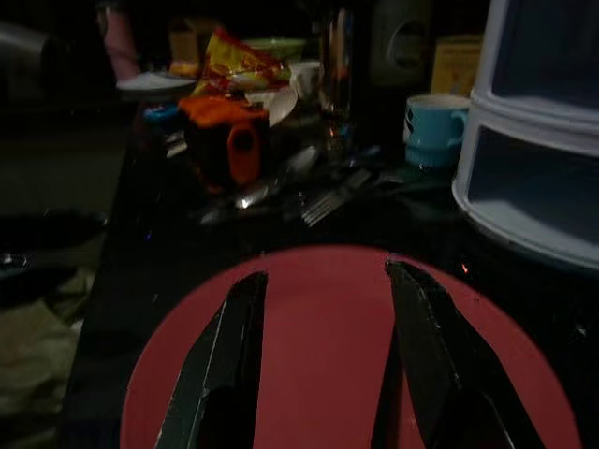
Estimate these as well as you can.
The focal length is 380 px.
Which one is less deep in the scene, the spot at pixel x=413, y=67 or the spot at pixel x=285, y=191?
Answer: spot at pixel x=285, y=191
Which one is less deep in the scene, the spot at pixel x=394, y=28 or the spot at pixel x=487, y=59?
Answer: spot at pixel x=487, y=59
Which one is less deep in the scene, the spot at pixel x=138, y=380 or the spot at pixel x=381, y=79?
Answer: spot at pixel x=138, y=380
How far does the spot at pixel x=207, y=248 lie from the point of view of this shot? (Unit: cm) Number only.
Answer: 32.8
